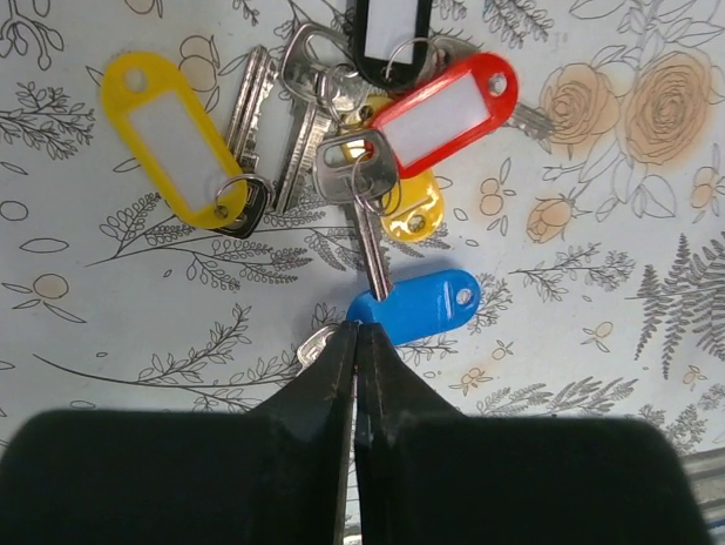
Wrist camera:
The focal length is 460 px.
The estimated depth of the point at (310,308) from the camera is 6.1 in.
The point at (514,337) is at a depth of 7.3 in.
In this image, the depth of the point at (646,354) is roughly 8.3 in.
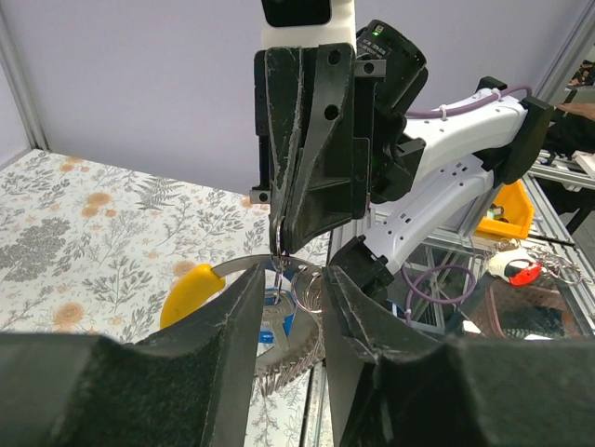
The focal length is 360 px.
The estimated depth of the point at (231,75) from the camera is 27.7 in.
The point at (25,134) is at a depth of 32.7 in.
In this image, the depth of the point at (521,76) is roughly 24.8 in.
